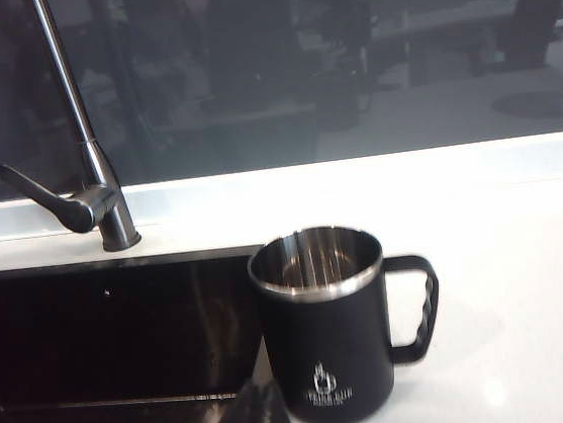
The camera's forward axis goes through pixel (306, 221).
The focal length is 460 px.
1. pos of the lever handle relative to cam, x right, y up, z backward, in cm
(-25.0, 1.0, -51.4)
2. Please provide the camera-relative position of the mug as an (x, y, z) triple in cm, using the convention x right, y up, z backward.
(0.9, -3.9, -31.7)
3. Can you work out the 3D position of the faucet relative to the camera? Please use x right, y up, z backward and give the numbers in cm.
(-24.0, 1.9, -53.7)
